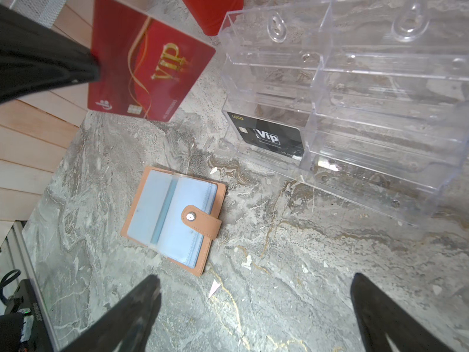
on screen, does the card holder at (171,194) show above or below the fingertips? In the picture, the card holder at (171,194) is above the fingertips.
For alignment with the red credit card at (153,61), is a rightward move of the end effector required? no
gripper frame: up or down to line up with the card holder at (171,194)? Move down.
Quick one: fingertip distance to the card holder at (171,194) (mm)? Estimated at 217 mm.
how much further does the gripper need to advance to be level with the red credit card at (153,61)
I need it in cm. Approximately 6.4 cm.
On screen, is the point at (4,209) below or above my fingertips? The point at (4,209) appears above the fingertips in the image.
